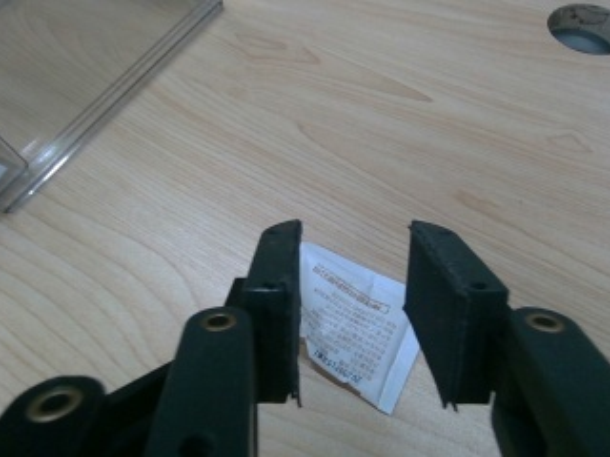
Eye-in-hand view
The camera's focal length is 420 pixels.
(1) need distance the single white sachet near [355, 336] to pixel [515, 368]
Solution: 4.1 inches
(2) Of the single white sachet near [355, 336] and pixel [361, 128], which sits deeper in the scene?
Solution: pixel [361, 128]
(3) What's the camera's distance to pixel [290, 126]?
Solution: 8.8 inches
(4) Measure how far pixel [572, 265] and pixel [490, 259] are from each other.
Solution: 1.4 inches
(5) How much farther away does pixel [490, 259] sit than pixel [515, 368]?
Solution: 4.5 inches
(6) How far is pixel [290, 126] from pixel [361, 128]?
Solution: 1.5 inches
